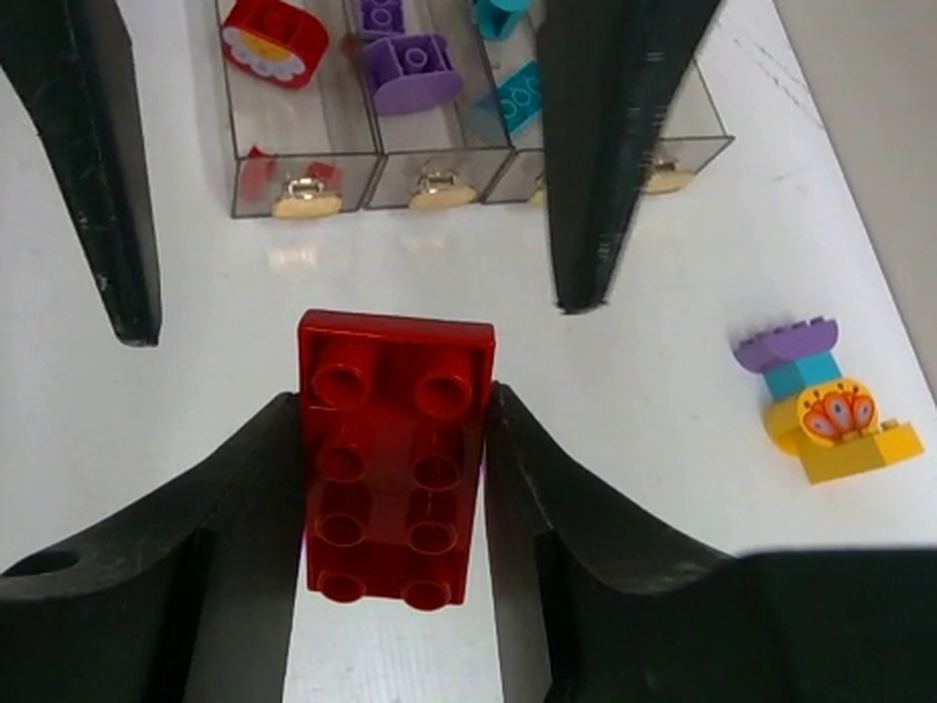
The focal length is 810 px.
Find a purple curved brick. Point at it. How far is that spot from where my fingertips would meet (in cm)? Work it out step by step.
Where the fingertips would meet: pixel (396, 408), depth ≈ 14.9 cm
Purple curved brick: pixel (797, 340), depth ≈ 51.4 cm
Forward = object depth - fingertip depth = 51.4 - 14.9 = 36.5 cm
Right of the fingertips ≈ 24.5 cm
Down from the fingertips ≈ 0.4 cm
Total distance = √(forward² + right² + down²) = √(36.5² + 24.5² + 0.4²) = 44.0 cm
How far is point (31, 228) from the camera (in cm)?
44.1
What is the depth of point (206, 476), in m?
0.102
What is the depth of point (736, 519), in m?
0.490
